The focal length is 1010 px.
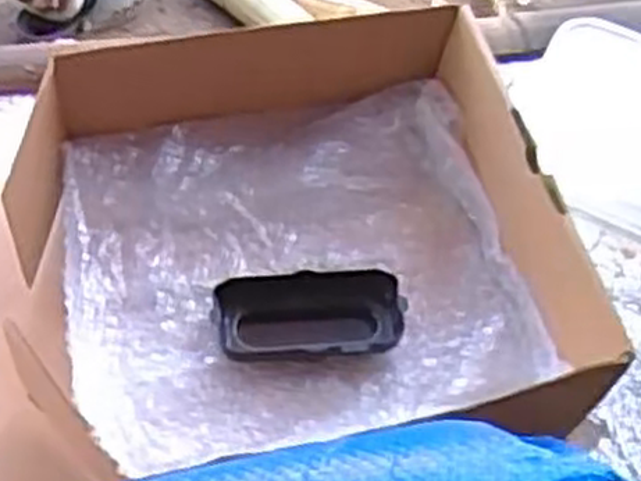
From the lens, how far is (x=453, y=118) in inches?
25.46

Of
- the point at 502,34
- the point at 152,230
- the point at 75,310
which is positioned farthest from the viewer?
the point at 502,34

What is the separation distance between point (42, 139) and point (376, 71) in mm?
216

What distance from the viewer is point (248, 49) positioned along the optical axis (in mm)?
625

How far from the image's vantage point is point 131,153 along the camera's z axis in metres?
0.634

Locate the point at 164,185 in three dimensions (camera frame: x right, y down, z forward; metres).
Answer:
(-0.098, -0.034, 0.630)

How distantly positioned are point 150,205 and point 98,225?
3.5cm

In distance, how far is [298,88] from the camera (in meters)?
0.664

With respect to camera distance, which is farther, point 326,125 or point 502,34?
point 502,34

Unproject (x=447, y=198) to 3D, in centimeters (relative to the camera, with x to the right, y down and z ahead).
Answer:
(8.2, -2.8, 65.8)

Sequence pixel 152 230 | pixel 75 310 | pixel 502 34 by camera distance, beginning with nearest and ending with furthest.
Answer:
1. pixel 75 310
2. pixel 152 230
3. pixel 502 34

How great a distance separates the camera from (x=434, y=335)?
1.994 feet

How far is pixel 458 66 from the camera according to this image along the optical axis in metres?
0.644

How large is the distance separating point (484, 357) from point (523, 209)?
0.091 metres

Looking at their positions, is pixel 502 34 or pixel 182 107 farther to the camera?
pixel 502 34

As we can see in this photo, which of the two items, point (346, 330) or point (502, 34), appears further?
point (502, 34)

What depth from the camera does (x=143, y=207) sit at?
2.050ft

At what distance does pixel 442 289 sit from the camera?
2.040ft

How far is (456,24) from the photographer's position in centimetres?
62.9

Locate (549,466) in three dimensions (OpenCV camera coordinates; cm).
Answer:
(7.3, 7.2, 32.1)

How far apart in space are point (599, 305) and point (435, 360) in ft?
0.328

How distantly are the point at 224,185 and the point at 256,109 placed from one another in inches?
2.52

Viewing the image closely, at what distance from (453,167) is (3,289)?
297 millimetres
